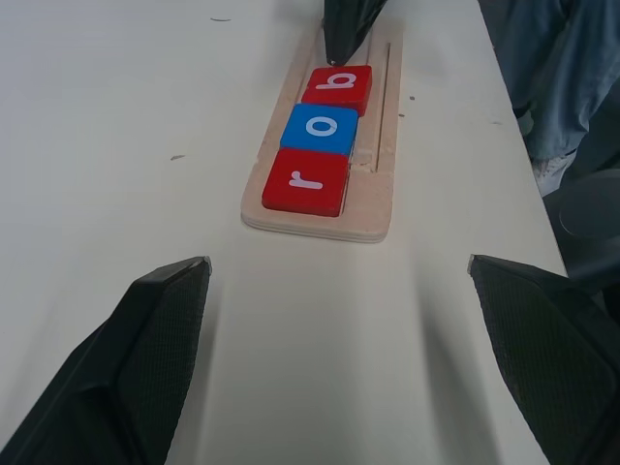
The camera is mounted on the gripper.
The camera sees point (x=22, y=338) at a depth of 128 millimeters.
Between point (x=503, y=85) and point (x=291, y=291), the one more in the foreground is point (x=291, y=291).
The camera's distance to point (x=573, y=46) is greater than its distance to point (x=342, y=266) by 628 millimeters.
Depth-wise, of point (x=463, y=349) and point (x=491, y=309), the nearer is point (x=491, y=309).
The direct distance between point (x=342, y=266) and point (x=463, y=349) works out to 48 millimeters.
